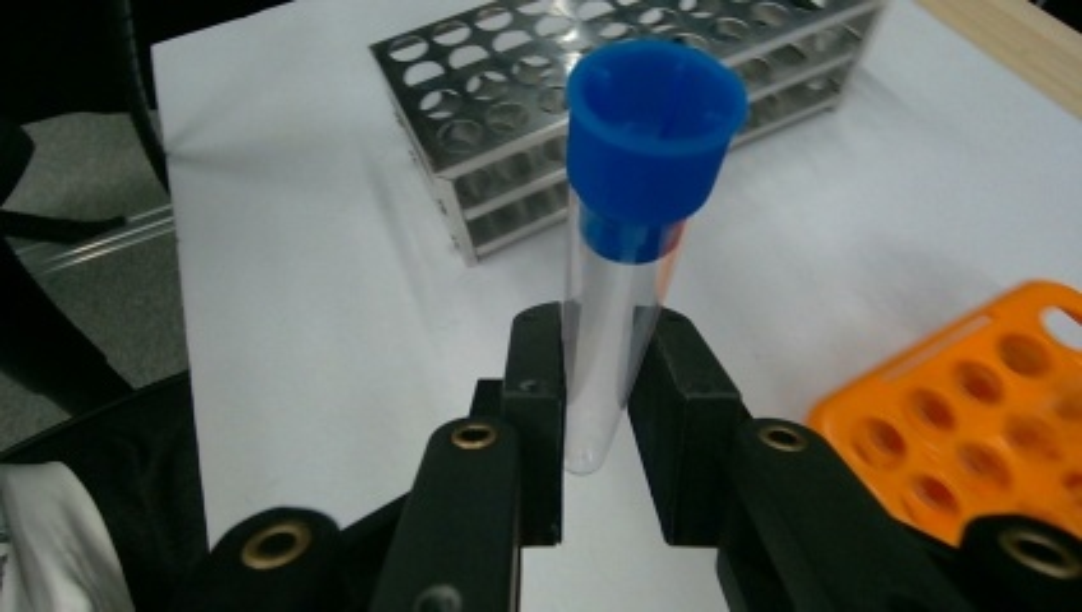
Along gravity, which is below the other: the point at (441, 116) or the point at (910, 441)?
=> The point at (910, 441)
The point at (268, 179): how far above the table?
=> 0.0 inches
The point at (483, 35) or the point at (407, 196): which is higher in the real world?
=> The point at (483, 35)
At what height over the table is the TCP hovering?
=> 5.7 inches
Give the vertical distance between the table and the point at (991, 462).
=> 1.9 inches
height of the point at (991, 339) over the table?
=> 1.9 inches
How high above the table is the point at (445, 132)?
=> 2.8 inches
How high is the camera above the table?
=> 9.6 inches
